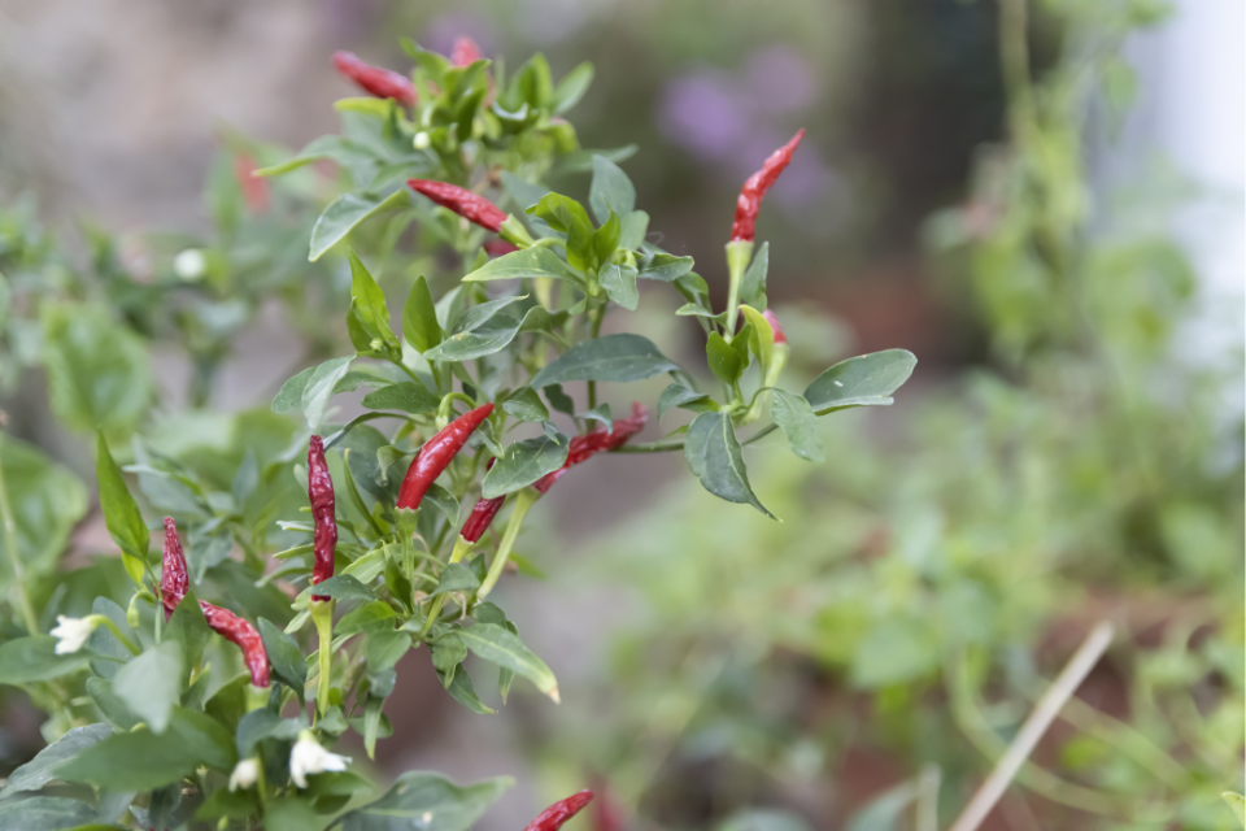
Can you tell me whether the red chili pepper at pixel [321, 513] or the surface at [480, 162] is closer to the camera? The red chili pepper at pixel [321, 513].
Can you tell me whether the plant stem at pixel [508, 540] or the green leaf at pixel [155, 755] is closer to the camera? The green leaf.
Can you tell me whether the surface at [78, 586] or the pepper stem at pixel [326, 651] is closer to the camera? The pepper stem at pixel [326, 651].
